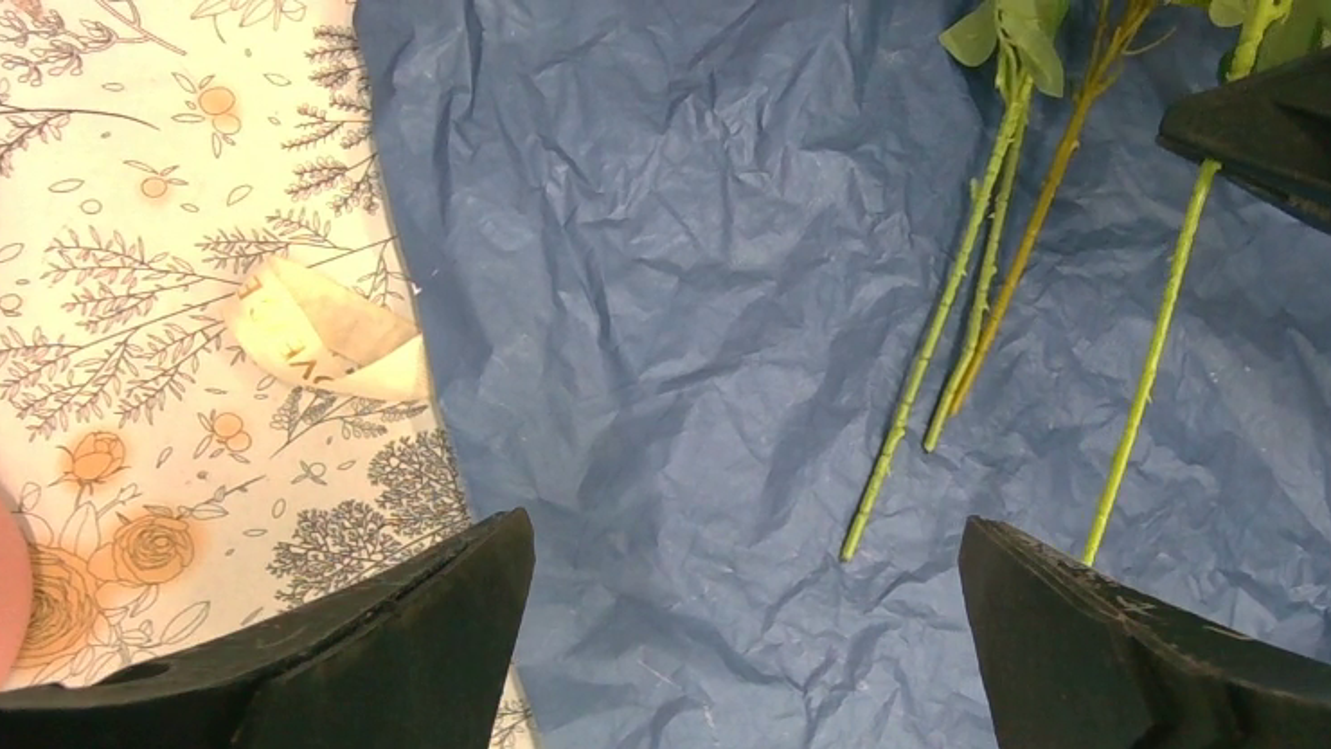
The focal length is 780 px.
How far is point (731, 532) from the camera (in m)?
0.334
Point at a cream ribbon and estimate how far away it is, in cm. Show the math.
Position in the image: (317, 333)
Endpoints: (312, 386), (357, 296)
Size in pixels = √((357 - 312)² + (386 - 296)²) = 101 px
True size ≈ 4.1 cm
Depth = focal length × true size / size in pixels = 780 × 4.1 / 101 = 31.7 cm
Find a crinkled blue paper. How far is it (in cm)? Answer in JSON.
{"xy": [682, 166], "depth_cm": 34.0}
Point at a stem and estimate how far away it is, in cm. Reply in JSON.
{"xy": [1004, 126], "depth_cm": 36.1}
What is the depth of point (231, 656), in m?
0.080
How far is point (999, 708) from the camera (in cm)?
13.0
